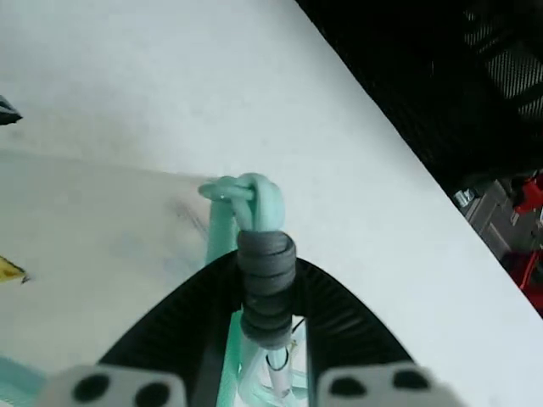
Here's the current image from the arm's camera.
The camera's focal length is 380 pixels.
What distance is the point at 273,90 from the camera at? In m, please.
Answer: The depth is 0.399 metres.
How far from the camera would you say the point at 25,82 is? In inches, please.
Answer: Roughly 11.5 inches.
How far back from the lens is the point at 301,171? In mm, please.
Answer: Estimated at 388 millimetres.
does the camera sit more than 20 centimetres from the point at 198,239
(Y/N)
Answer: Y
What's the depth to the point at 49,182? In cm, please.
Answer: I'd say 28.2 centimetres.
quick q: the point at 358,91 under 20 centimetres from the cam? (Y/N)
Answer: N
